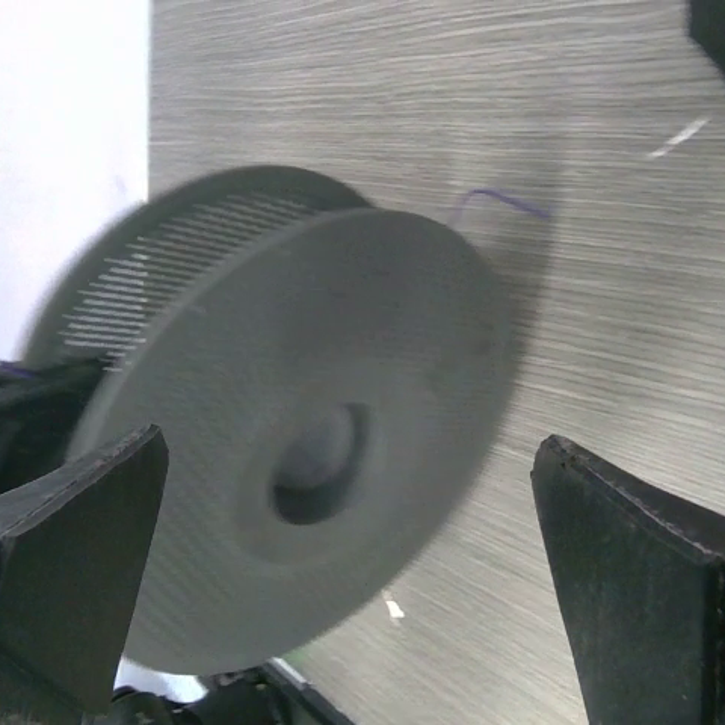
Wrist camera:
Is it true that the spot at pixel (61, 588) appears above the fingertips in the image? No.
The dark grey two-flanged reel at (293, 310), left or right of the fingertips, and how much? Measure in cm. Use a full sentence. The left-right offset of the dark grey two-flanged reel at (293, 310) with respect to the end effector is 1.7cm to the left.
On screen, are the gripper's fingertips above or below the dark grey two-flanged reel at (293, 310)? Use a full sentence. In the frame, the gripper's fingertips are below the dark grey two-flanged reel at (293, 310).
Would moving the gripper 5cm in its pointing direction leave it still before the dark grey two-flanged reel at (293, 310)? Yes
